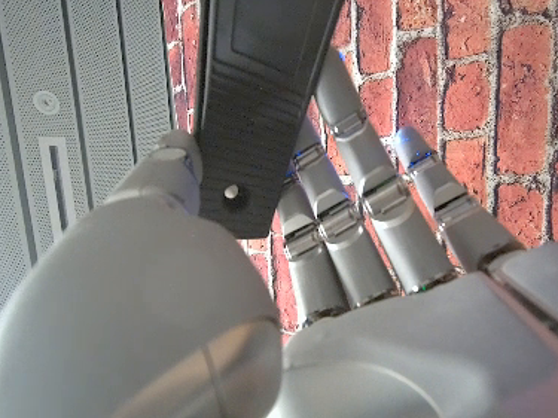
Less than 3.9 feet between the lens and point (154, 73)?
No
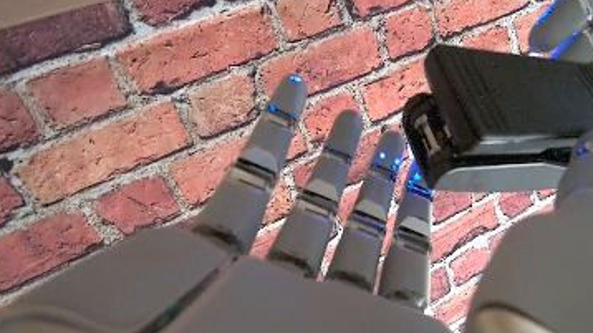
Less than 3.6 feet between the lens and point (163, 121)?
Yes
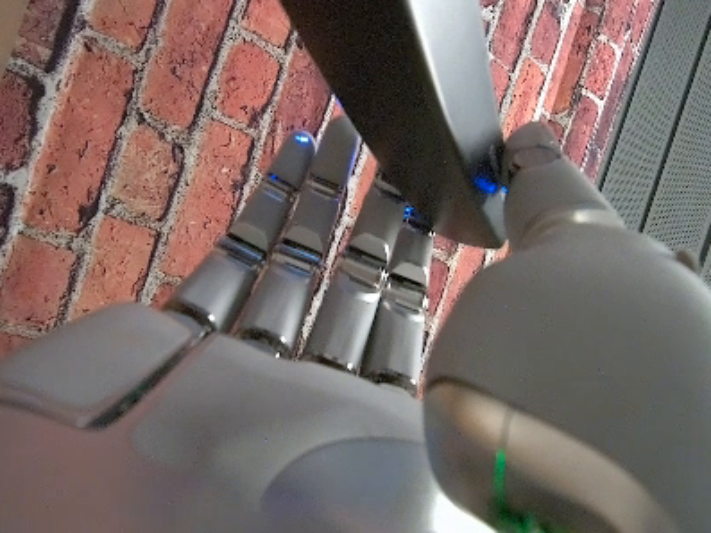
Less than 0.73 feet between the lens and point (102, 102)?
No
